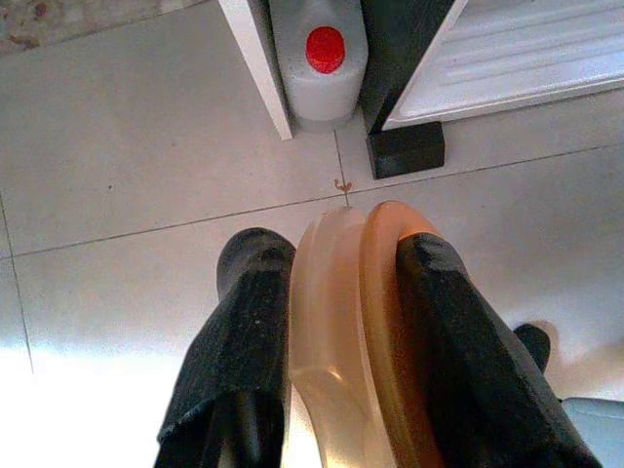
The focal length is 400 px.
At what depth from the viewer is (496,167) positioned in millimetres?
628

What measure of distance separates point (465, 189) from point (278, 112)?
32.7 centimetres

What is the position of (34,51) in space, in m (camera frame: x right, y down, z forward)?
(-0.490, -0.315, 0.679)

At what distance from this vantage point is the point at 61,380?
2.236 feet

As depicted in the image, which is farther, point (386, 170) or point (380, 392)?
point (386, 170)

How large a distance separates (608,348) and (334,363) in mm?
732

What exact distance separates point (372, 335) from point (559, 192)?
67.7cm

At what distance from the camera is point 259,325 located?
61 millimetres

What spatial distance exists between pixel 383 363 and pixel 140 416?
2.443 ft

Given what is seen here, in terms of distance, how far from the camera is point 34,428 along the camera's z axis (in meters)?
0.690

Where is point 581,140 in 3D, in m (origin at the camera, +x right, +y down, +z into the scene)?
(0.422, -0.143, 0.615)

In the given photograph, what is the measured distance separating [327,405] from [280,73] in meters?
0.449

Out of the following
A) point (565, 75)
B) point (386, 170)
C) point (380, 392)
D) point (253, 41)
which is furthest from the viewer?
point (386, 170)

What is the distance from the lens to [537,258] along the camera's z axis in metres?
0.626

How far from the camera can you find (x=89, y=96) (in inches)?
26.46

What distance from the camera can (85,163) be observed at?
26.51 inches

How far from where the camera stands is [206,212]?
66.2 centimetres

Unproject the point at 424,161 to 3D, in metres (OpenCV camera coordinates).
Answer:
(0.171, -0.110, 0.614)

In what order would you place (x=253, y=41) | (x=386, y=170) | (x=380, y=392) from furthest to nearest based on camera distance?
(x=386, y=170)
(x=253, y=41)
(x=380, y=392)

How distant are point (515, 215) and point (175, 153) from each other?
1.862ft

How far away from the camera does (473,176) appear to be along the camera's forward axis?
629mm

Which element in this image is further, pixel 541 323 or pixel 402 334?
pixel 541 323

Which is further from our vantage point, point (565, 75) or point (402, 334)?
point (565, 75)
